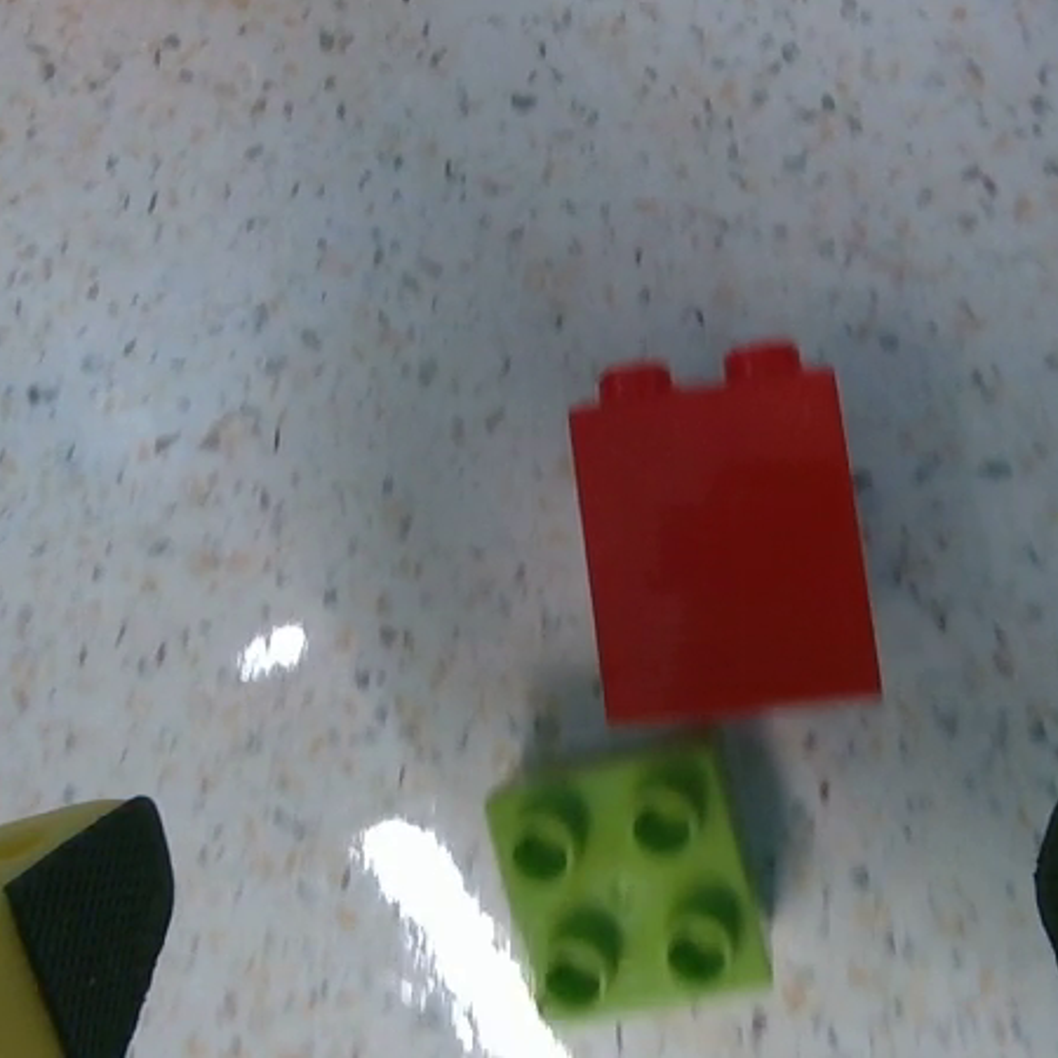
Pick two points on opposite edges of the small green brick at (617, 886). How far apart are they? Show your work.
True size: about 3.1 cm
Edge pixels: (510, 914), (740, 854)
Size in pixels = sqrt((740 - 510)^2 + (914 - 854)^2) = 238 px
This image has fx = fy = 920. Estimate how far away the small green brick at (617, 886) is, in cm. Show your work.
Depth = focal length * true size / size in pixels = 920 * 3.1 / 238 = 12.0 cm
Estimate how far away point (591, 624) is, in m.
0.140
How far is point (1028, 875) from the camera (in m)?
0.127
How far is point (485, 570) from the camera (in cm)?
14.3
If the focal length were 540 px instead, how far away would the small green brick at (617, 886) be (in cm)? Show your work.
Depth = focal length * true size / size in pixels = 540 * 3.1 / 238 = 7.0 cm
